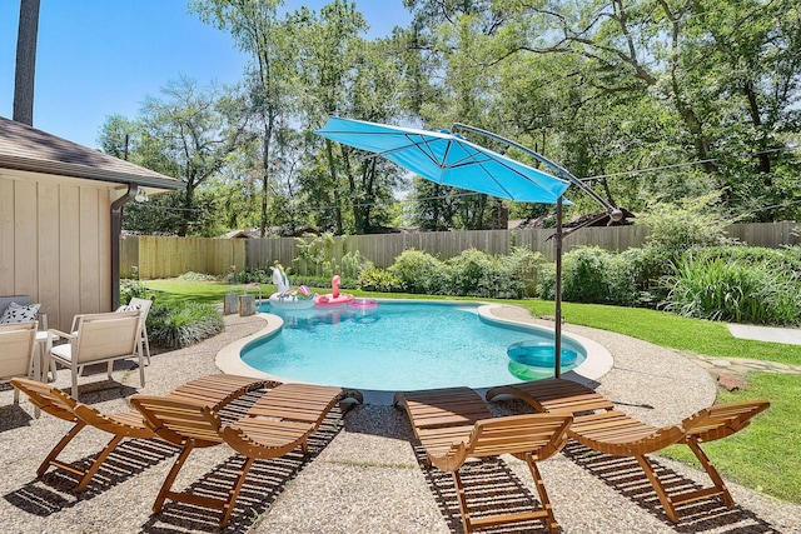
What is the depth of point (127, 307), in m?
5.781
